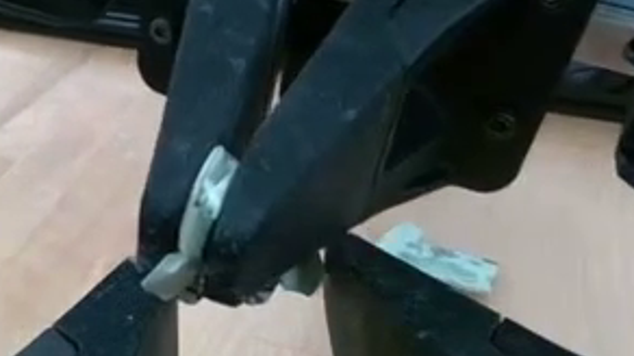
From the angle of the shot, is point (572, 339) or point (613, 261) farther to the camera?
point (613, 261)

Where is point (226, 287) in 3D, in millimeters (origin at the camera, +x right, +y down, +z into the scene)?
(-10, 12, 78)

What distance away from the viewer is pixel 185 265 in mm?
76

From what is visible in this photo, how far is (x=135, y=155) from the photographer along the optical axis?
443 mm

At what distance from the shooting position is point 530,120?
0.419 ft

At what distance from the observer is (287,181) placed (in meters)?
0.080

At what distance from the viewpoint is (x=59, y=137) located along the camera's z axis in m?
0.453

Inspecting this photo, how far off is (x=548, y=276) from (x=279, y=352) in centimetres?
14.3

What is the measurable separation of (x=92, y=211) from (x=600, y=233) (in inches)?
10.90

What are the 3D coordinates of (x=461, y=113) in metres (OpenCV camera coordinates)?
(0.024, -0.011, 0.130)

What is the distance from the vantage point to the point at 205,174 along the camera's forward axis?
0.078 meters

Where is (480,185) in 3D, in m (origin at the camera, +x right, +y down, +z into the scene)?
(0.029, 0.001, 0.137)

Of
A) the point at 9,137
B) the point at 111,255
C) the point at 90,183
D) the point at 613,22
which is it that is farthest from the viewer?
the point at 9,137

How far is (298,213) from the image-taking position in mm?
84

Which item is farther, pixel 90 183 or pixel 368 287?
pixel 90 183

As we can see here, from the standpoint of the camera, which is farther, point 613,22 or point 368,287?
point 613,22

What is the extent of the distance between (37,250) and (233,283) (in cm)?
32.6

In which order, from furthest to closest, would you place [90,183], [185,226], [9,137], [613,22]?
[9,137] > [90,183] > [613,22] > [185,226]

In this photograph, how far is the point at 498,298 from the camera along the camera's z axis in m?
0.367

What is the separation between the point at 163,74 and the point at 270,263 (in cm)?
7.0

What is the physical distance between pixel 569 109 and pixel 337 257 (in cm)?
42.7

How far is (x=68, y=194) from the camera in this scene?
1.336 ft
